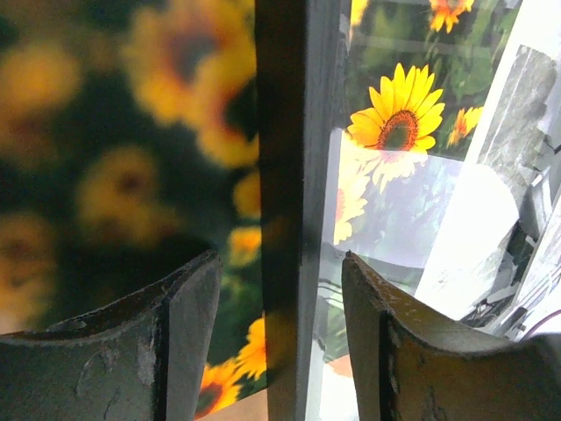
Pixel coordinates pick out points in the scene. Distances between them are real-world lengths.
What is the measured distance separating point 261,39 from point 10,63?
0.227 feet

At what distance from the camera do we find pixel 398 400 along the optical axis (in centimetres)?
6.2

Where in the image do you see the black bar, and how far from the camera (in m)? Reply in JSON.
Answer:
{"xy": [287, 174], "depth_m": 0.136}

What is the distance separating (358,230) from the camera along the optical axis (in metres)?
0.205

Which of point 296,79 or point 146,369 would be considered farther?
point 296,79

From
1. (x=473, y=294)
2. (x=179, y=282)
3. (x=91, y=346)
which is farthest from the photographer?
(x=473, y=294)

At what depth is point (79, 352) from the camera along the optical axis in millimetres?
50

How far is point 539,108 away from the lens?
0.311 metres

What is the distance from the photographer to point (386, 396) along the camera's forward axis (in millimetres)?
67

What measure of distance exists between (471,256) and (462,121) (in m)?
0.164

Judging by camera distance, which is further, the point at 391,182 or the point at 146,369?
the point at 391,182

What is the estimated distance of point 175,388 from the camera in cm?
9.0

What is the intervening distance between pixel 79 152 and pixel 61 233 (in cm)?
2.5

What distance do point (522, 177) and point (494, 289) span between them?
15.4 cm

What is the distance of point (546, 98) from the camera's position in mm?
312

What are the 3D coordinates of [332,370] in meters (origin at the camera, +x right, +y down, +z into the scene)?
(0.035, 0.108, 0.253)

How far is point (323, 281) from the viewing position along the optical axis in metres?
0.199

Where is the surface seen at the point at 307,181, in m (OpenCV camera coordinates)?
(0.010, -0.010, 0.133)
